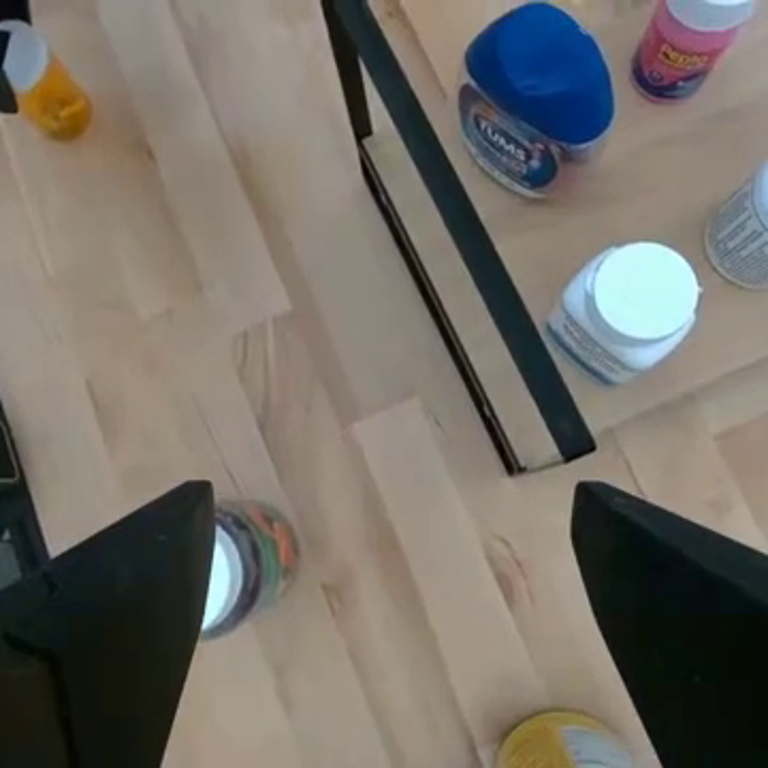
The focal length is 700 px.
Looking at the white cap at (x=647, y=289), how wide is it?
approx. 0.040 metres
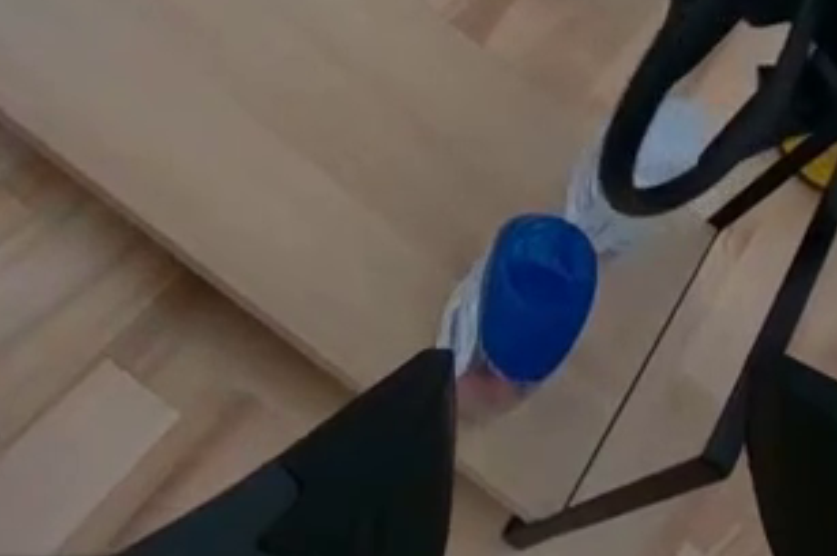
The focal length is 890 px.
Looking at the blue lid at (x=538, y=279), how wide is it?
approx. 0.040 metres
